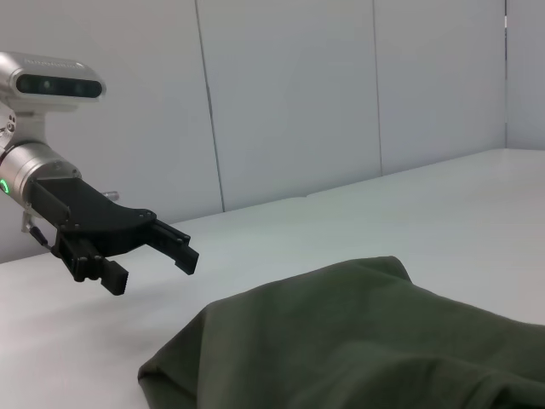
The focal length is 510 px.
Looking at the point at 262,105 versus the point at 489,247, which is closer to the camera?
the point at 489,247

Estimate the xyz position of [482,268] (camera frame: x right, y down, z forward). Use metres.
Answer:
(0.217, 0.066, 0.552)

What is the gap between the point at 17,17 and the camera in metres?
0.762

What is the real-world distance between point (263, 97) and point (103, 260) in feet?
1.993

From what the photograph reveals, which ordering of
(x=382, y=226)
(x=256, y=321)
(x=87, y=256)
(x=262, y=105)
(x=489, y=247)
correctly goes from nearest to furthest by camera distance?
(x=256, y=321) → (x=87, y=256) → (x=489, y=247) → (x=382, y=226) → (x=262, y=105)

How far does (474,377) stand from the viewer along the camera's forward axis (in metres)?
0.255

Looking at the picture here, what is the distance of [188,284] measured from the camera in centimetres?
60.2

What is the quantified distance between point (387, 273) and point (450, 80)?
886 millimetres

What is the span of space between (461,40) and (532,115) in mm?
247

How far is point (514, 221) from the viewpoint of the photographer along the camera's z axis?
0.705 metres

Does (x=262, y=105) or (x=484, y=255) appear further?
(x=262, y=105)

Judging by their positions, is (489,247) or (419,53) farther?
(419,53)

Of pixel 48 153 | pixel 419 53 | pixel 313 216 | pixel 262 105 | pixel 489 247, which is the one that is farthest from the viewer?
pixel 419 53

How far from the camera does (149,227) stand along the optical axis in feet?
1.670

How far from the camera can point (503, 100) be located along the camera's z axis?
4.200ft

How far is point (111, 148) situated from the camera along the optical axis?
0.855m

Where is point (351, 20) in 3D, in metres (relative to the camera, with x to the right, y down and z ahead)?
(0.148, -0.375, 1.048)

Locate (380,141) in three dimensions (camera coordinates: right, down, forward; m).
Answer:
(0.224, -0.142, 1.130)

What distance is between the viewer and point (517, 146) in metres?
1.276

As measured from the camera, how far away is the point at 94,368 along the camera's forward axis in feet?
1.409

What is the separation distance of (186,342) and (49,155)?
0.252 metres

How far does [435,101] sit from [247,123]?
0.478 metres

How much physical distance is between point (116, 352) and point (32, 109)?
252 millimetres
